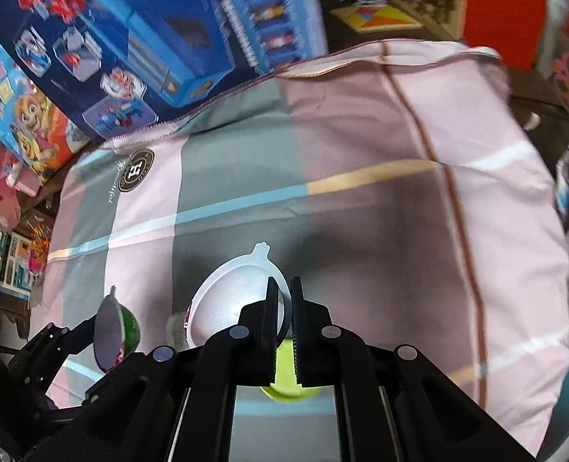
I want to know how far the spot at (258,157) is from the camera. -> Maybe 26.8 centimetres.
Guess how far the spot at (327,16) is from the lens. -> The depth is 36.2 centimetres.
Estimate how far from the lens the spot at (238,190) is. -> Estimated at 26.7 centimetres.
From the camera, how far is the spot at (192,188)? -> Roughly 28.7 centimetres from the viewpoint.
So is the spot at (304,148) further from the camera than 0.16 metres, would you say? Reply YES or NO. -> YES
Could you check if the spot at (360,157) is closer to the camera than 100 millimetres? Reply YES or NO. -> NO
